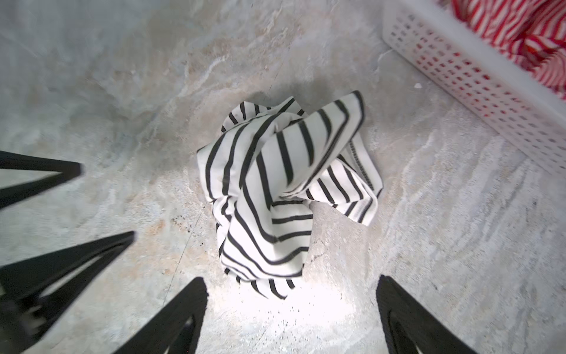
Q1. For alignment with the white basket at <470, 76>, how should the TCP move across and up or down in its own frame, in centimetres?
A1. Aligning the claw with the white basket at <470, 76> in the gripper's own frame takes 17.6 centimetres to the right and 8.0 centimetres up.

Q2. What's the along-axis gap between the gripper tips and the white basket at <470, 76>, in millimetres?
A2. I'd say 148 millimetres.

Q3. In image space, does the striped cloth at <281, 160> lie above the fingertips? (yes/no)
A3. Yes.

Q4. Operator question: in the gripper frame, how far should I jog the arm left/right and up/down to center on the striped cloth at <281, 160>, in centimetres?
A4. Shift 0.4 centimetres to the left and 3.1 centimetres up.

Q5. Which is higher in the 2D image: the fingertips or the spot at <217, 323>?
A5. The fingertips are higher in the 2D image.

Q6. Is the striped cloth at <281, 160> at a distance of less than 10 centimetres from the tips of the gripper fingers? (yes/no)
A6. Yes.

